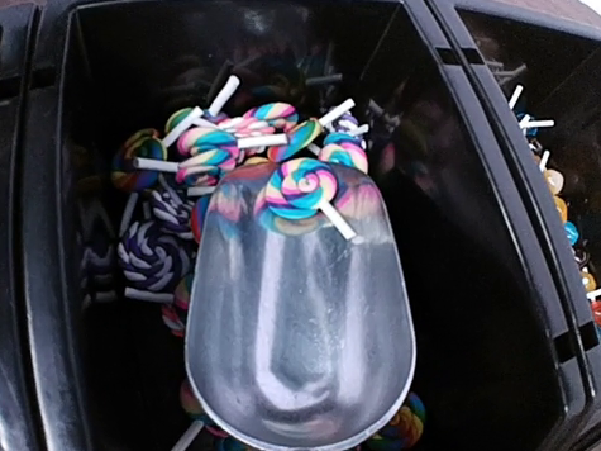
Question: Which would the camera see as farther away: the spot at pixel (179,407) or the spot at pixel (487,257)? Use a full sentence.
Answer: From the camera's viewpoint, the farther of the spot at pixel (179,407) and the spot at pixel (487,257) is the spot at pixel (179,407).

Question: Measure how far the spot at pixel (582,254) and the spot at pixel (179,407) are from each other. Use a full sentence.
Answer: distance from the spot at pixel (582,254) to the spot at pixel (179,407) is roughly 21.4cm

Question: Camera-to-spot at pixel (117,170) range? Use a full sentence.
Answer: The distance between the lens and the spot at pixel (117,170) is 14.1cm.

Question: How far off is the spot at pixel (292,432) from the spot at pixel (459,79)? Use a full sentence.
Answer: The direct distance between the spot at pixel (459,79) and the spot at pixel (292,432) works out to 10.9cm.

